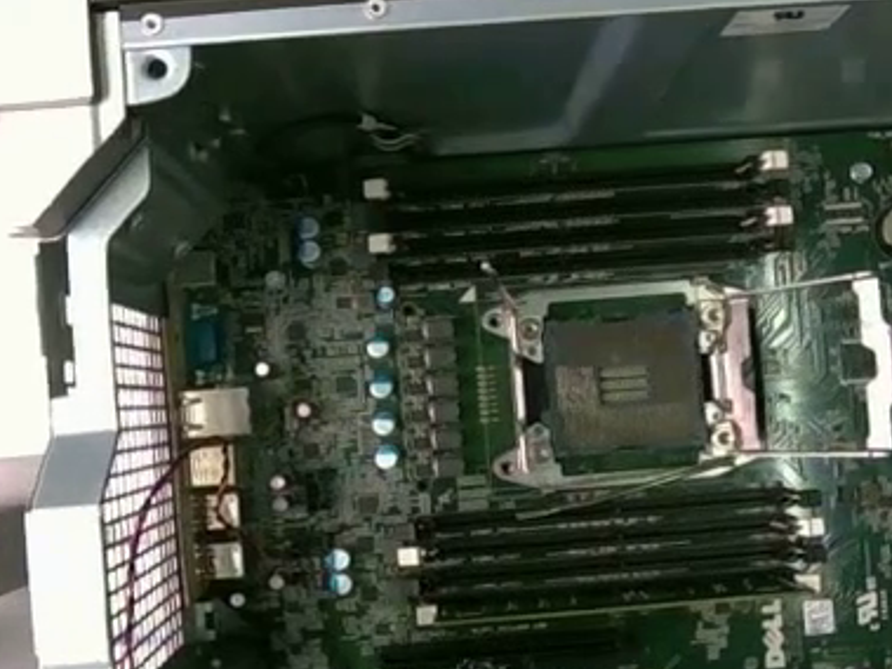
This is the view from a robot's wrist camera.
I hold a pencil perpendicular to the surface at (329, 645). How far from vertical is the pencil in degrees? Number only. 2
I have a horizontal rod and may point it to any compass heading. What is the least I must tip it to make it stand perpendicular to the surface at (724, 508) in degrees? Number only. 85
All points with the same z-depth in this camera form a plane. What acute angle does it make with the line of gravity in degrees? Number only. 85
